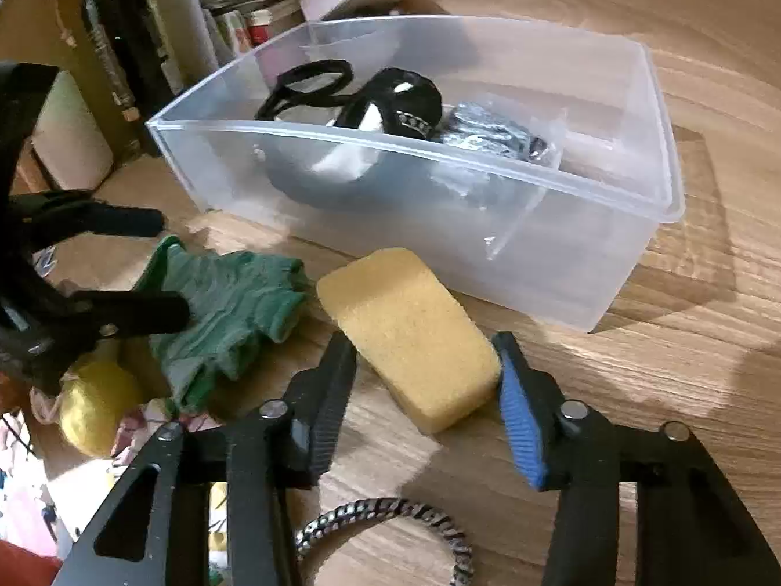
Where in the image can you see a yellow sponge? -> (408, 335)
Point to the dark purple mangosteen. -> dark purple mangosteen not found
